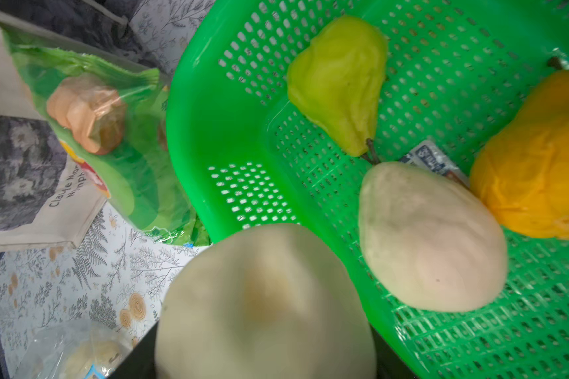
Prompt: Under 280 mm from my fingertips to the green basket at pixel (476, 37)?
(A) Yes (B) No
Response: A

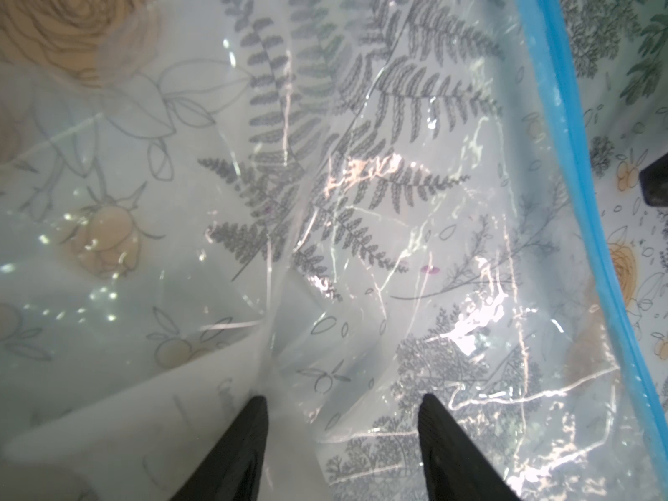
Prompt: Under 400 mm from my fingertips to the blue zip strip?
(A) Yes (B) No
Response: A

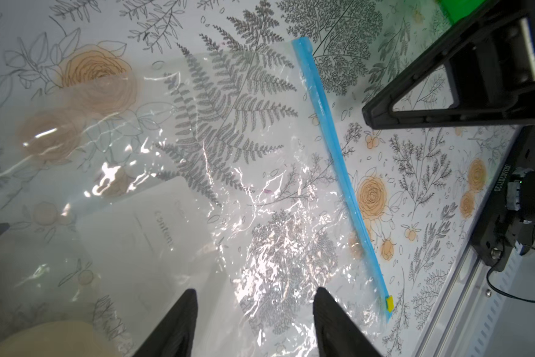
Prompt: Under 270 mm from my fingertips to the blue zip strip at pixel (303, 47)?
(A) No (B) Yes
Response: B

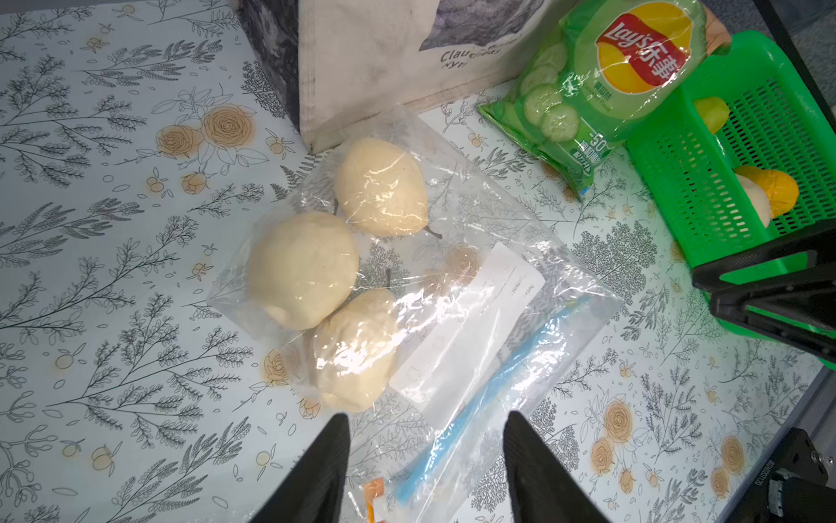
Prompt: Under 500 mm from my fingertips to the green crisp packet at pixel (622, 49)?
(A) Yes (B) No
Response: A

